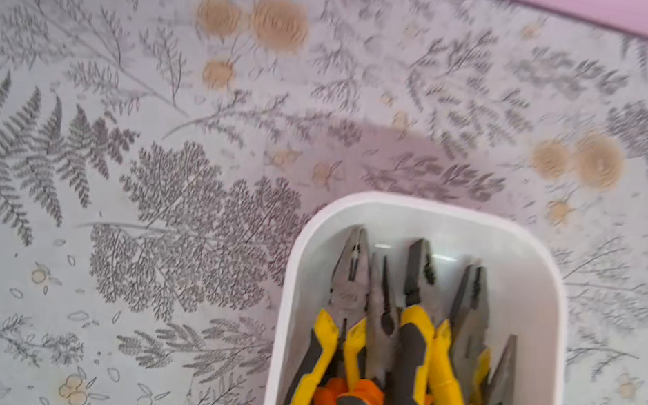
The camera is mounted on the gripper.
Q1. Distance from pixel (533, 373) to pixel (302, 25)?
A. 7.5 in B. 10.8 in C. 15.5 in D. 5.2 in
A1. B

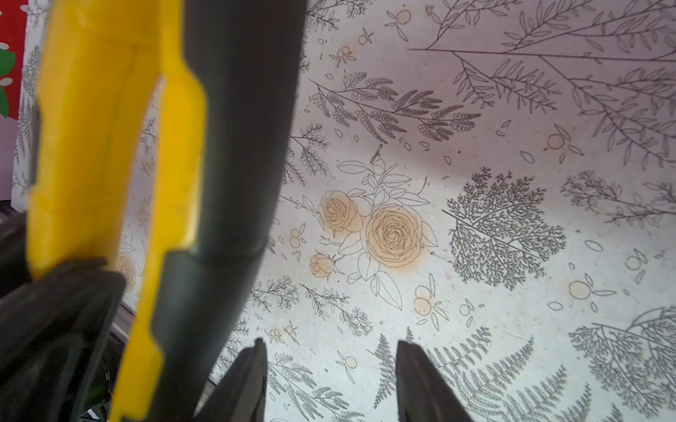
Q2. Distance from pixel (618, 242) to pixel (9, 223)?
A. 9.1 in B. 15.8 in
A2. A

